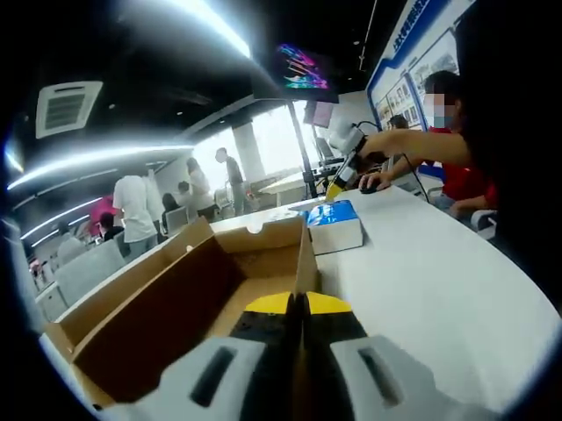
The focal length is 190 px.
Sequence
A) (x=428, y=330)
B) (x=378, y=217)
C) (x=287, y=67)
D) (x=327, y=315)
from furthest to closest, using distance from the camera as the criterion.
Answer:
1. (x=287, y=67)
2. (x=378, y=217)
3. (x=428, y=330)
4. (x=327, y=315)

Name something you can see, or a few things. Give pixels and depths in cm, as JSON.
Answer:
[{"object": "pack", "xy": [334, 224], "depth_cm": 31.4}]

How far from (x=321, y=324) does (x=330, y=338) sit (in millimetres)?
12

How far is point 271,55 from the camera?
69.4 cm

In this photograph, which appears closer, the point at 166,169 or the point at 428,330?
the point at 428,330

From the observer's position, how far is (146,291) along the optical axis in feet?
0.451

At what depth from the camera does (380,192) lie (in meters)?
0.632

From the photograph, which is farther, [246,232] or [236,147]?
[236,147]

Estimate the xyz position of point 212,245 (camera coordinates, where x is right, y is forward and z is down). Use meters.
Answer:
(-0.131, 0.285, 0.052)

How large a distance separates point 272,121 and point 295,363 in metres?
4.834

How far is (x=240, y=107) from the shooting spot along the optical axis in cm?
377.5

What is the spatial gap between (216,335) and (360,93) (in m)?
5.314

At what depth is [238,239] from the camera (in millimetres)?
298

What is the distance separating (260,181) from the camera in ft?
15.121

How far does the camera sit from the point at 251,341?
6.1 cm

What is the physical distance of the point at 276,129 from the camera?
14.118 ft

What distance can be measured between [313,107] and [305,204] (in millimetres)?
1198

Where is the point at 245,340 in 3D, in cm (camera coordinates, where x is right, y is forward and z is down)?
(-1.9, 6.1, 5.2)
